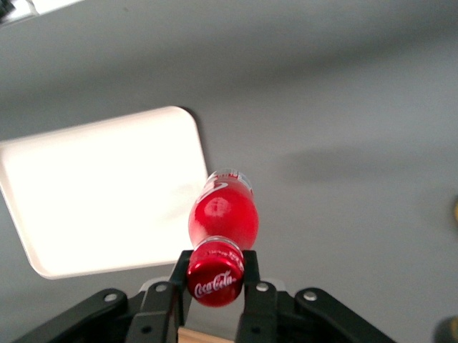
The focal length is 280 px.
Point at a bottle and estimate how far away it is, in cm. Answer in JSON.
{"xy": [223, 217], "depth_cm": 17.6}
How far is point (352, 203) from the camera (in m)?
0.451
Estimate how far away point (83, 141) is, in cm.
46.4
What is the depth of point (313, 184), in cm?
44.9
